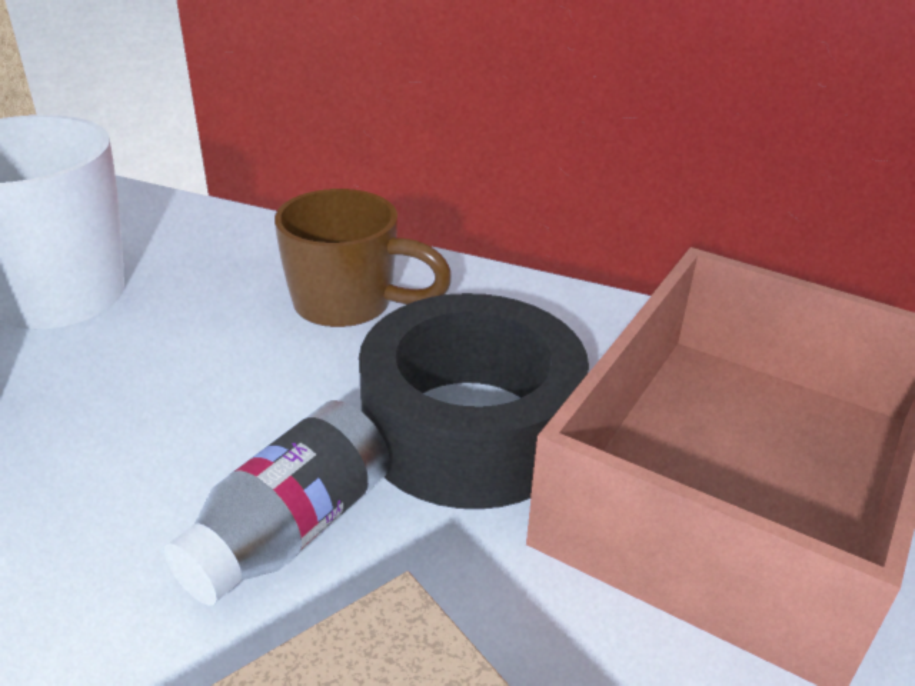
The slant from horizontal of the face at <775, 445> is 0°.
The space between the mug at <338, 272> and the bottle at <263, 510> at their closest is 10.7 cm.
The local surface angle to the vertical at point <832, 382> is 0°.
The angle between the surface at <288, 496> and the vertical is 51°.
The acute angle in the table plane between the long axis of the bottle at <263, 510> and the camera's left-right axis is 54°.
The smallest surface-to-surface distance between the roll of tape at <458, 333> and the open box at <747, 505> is 0.5 cm.
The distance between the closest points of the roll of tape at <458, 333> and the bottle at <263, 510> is 0.5 cm.
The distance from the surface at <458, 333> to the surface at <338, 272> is 8.4 cm.
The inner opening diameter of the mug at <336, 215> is 6.5 cm.
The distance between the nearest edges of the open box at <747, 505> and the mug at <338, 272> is 11.8 cm.
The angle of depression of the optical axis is 36°.
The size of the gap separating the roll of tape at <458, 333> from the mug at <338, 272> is 3.4 cm.
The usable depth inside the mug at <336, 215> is 5.2 cm.
